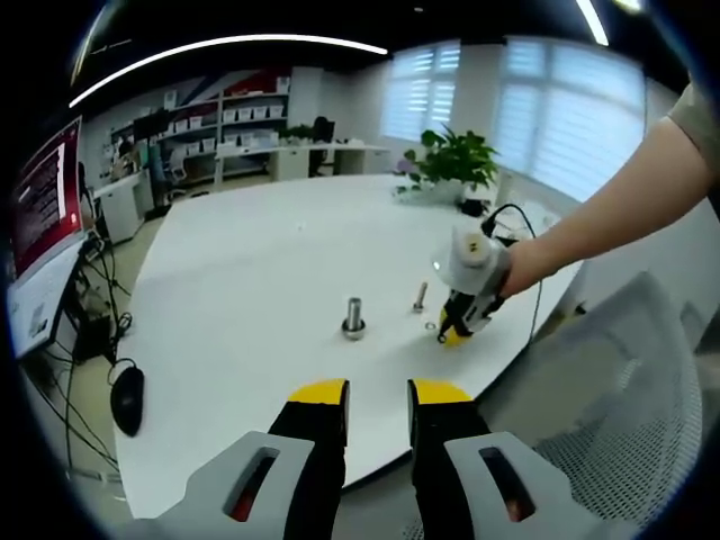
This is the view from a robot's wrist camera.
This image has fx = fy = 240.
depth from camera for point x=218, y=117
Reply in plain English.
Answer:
I'd estimate 336.3 cm.
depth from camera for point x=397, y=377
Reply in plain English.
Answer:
I'd estimate 30.5 cm.
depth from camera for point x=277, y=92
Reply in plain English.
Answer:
I'd estimate 372.2 cm.
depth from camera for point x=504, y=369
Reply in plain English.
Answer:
I'd estimate 32.4 cm.
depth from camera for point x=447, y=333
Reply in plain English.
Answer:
I'd estimate 35.9 cm.
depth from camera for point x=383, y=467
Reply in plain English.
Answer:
I'd estimate 20.2 cm.
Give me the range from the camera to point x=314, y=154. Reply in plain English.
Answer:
335.7 cm from the camera.
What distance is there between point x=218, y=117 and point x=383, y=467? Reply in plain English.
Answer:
I get 577.2 cm.
